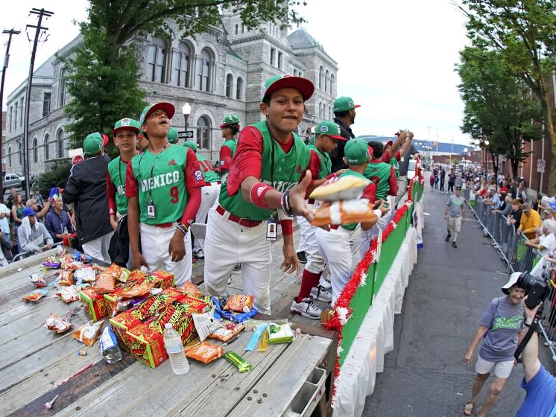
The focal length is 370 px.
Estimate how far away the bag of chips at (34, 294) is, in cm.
329.9
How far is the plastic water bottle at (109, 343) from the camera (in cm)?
239.5
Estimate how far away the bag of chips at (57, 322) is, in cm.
275.0
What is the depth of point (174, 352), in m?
2.207
